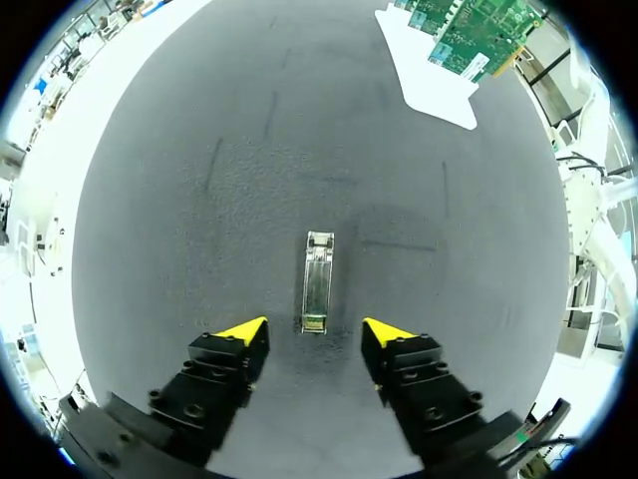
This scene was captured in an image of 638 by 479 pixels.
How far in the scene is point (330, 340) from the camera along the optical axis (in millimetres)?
118

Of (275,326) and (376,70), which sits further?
(376,70)

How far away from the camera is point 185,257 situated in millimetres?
114

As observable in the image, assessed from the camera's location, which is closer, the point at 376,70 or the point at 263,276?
the point at 263,276

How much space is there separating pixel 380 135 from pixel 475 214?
97 millimetres

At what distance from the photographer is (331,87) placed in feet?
0.437

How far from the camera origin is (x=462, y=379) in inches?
4.77

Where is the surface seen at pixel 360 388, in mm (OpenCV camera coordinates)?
(26, 98, 115)

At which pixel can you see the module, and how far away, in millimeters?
(317, 280), 118 millimeters

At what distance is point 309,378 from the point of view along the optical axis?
113 mm

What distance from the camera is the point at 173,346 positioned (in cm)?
10.6

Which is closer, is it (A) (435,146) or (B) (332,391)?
(B) (332,391)

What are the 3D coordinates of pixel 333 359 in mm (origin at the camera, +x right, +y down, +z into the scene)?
(8, 73, 116)

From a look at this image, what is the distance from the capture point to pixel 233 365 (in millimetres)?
71

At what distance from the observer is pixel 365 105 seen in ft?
0.440

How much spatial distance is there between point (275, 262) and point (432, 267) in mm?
101

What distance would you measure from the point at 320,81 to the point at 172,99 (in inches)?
5.36

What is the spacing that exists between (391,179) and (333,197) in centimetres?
4.2
